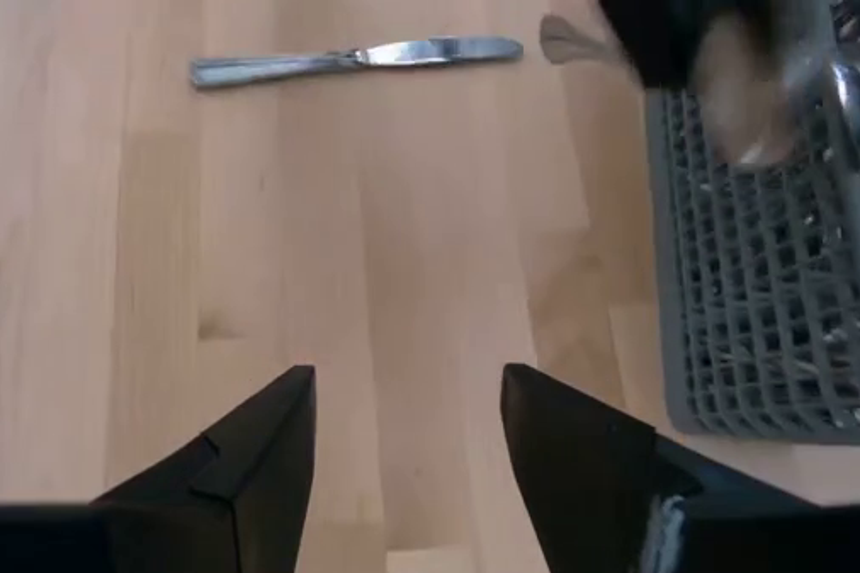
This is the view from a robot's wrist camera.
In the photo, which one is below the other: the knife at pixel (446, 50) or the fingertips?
The fingertips.

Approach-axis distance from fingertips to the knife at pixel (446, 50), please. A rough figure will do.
Approx. 30 cm.

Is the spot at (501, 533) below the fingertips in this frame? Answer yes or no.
Yes.

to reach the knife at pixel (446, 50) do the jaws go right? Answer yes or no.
Yes.

